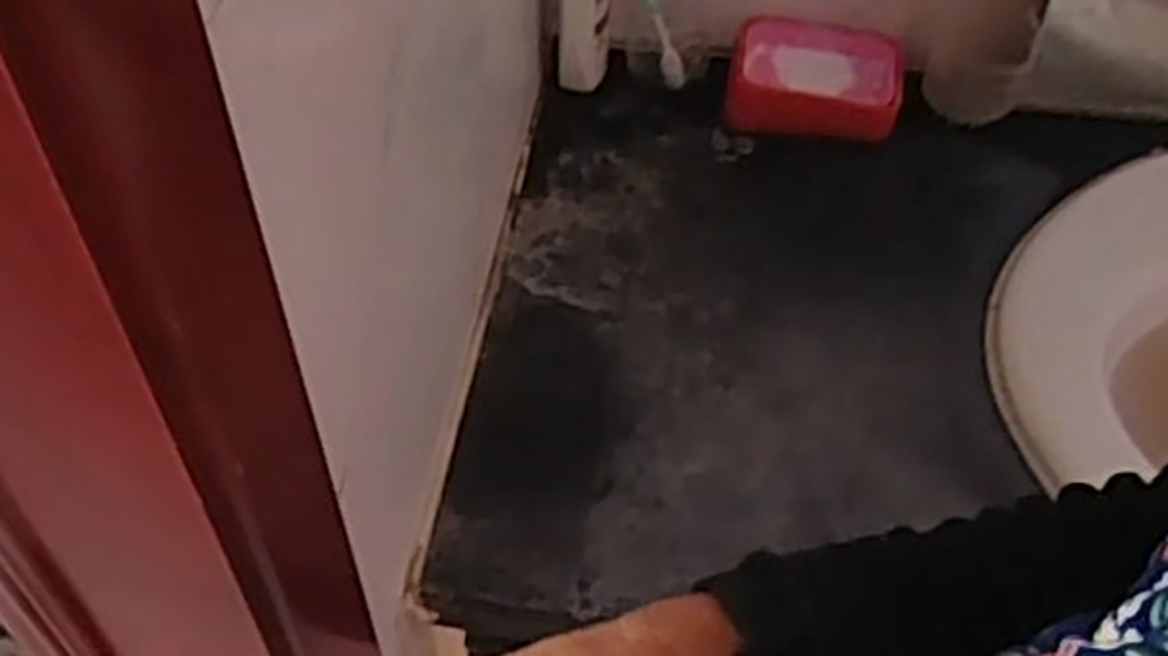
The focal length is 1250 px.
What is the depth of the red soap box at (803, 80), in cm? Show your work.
Opposite edges: (727, 80), (904, 80)
Actual span ≈ 13.3 cm
Apparent span = 904 − 727 = 177 px
Distance from the camera = focal length × actual span / apparent span = 1250 × 13.3 / 177 = 93.9 cm
